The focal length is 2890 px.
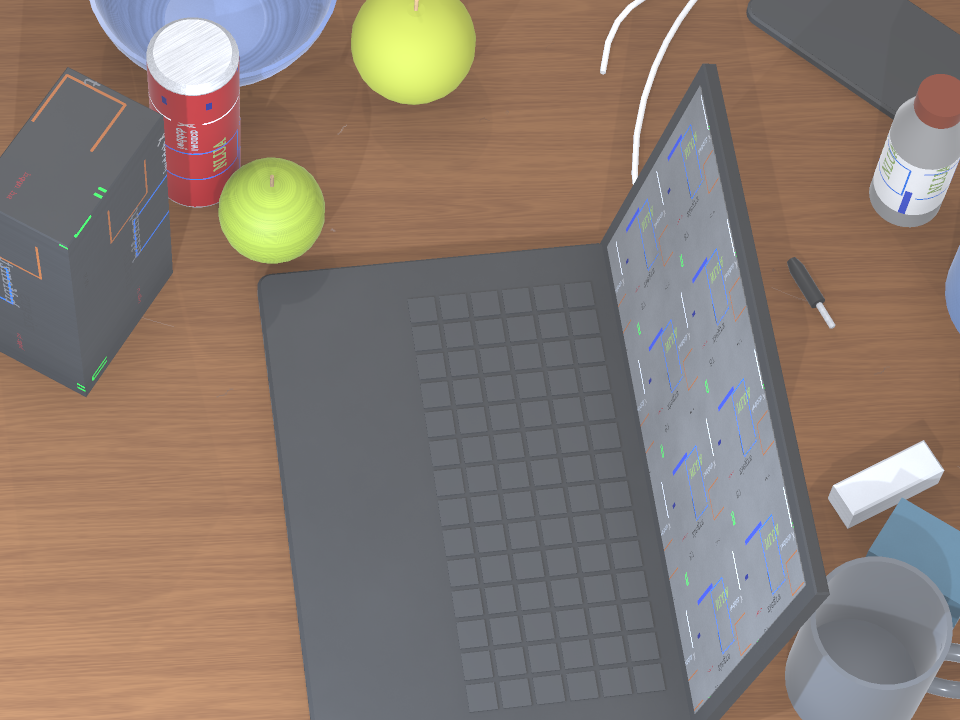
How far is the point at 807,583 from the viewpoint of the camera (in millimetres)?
1457

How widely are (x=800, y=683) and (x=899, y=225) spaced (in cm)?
32.7

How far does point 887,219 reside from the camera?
1786 millimetres

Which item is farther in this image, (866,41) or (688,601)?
(866,41)

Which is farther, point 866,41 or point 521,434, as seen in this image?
point 866,41

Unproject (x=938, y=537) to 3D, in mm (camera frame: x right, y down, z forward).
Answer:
(259, 100, 1637)

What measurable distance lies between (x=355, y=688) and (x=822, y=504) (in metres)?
0.299

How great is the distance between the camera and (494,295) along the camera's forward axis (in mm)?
1731

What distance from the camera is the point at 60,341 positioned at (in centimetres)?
164.7

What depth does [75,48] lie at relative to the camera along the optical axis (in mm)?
1808

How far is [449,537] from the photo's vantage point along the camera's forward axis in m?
1.656

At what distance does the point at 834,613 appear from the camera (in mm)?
1646

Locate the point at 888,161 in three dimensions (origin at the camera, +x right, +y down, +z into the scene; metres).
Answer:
(0.246, -0.120, 1.746)

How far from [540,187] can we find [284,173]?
6.68 inches

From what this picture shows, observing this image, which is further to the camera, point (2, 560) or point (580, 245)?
point (580, 245)

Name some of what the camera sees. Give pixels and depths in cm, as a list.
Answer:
- laptop [547,464]: 168.1 cm
- block [885,484]: 168.0 cm

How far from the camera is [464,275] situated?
173.7 centimetres

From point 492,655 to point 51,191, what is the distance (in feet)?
1.170
